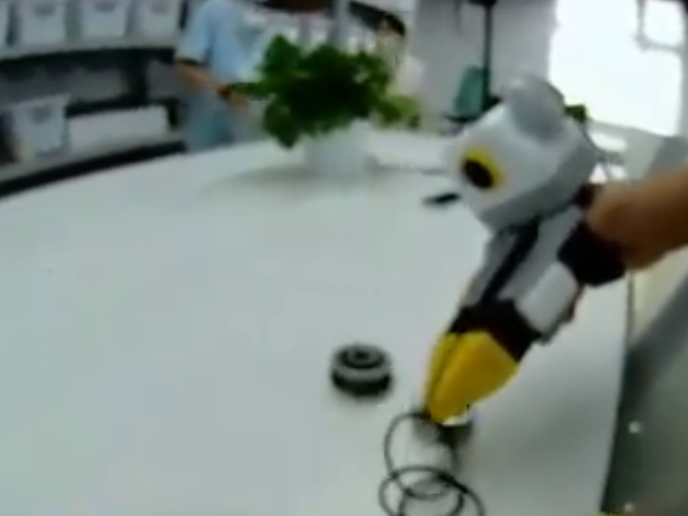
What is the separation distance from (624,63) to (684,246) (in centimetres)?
527.9

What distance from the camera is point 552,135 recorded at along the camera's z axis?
242mm

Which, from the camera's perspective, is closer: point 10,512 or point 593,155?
point 10,512

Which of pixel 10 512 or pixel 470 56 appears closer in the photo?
pixel 10 512

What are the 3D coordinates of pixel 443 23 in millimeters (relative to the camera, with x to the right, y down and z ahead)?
(1170, -2804, 5085)

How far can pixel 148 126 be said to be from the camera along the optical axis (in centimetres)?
253.5

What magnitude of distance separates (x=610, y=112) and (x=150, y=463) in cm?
540.9

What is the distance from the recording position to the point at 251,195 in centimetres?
83.3

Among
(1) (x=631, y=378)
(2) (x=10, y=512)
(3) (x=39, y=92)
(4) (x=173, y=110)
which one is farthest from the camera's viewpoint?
(4) (x=173, y=110)

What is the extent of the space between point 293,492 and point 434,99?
18.488 ft

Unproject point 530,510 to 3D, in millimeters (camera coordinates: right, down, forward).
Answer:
(99, 130, 210)

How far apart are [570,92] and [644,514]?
17.555 feet

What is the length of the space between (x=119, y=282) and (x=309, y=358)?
252mm

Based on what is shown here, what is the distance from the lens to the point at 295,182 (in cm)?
95.6

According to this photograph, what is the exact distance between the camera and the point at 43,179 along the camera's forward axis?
234.9 centimetres

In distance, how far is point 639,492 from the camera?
22.2 cm

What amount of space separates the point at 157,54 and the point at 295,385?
2.987 m

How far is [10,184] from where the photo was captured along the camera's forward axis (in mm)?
2168

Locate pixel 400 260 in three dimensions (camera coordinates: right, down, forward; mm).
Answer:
(66, 2, 547)

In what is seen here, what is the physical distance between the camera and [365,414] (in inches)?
11.33

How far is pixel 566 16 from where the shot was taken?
14.478ft

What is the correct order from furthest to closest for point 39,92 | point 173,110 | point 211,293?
point 173,110, point 39,92, point 211,293

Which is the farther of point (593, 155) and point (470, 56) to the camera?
point (470, 56)
